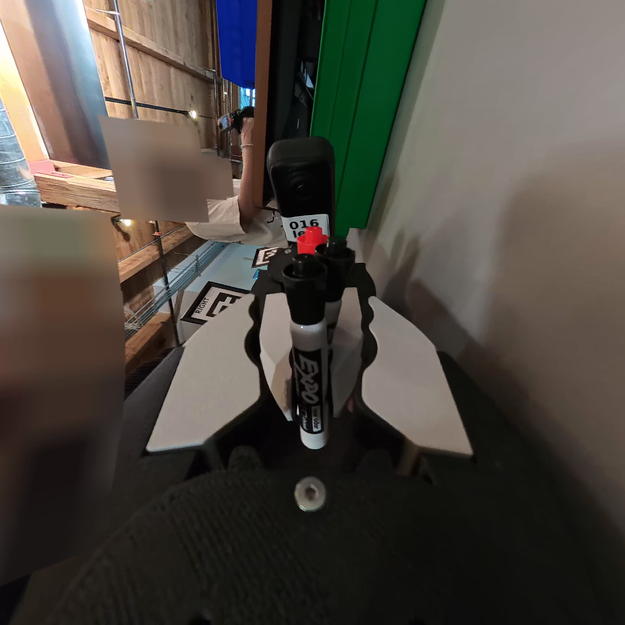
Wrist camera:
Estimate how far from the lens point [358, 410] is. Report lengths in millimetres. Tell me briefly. The camera is separated from point [358, 410] by 73 mm.
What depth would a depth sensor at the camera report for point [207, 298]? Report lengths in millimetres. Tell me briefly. Point [207, 298] has a depth from the camera of 1041 mm.
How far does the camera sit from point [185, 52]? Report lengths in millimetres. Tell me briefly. The distance between the lens and point [185, 52] is 4259 mm.
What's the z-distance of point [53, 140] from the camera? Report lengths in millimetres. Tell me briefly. Point [53, 140] lies at roughly 1930 mm from the camera.
